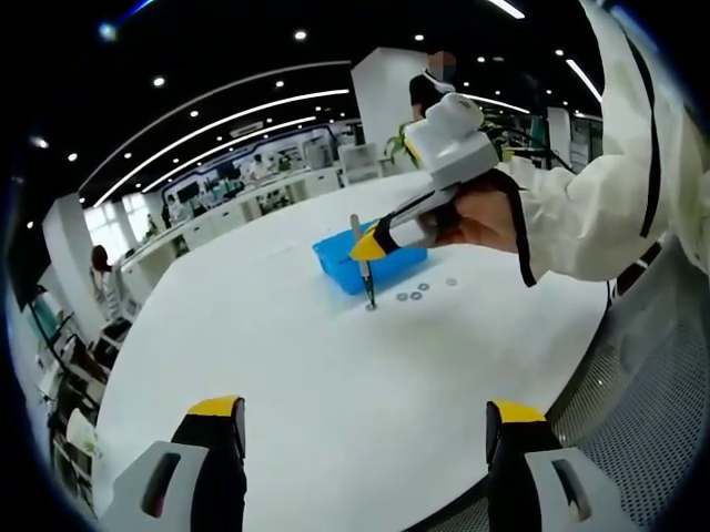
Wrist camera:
As the crow flies, the point at (415,279) to the container @ (388,267) is 45 mm.
Comparing the container @ (388,267) with the point at (544,407), the nearer to the camera is the point at (544,407).
The range from the camera to the point at (415,279) is 346 mm.
From the viewpoint of this photo, the point at (286,140) is 4362 mm away.
Looking at the point at (192,244) and the point at (392,402), the camera sits closer to the point at (392,402).
Judging by eye, the point at (444,459) is 141 mm from the camera.
